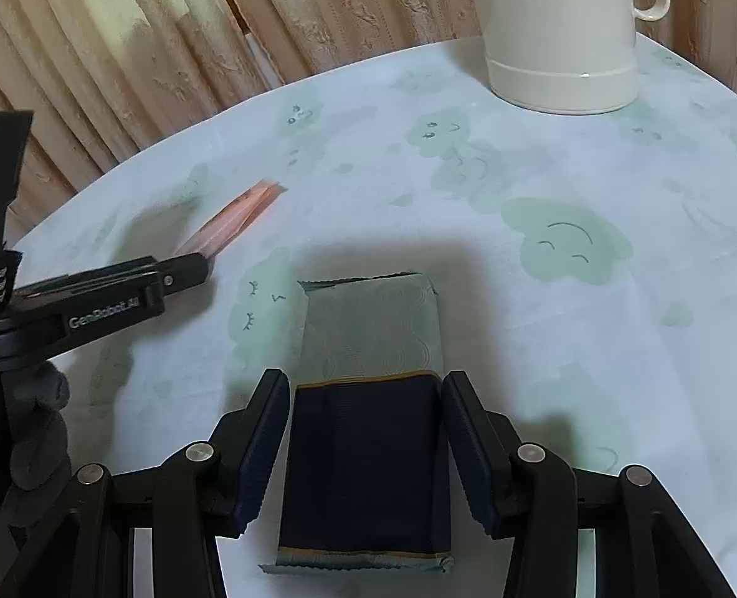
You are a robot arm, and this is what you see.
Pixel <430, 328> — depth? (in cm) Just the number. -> 13.9
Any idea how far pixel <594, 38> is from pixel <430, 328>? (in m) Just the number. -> 0.211
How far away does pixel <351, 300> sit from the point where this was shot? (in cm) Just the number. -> 15.5
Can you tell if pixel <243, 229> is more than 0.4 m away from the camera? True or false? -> false
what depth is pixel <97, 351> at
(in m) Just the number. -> 0.223
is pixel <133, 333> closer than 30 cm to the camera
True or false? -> true
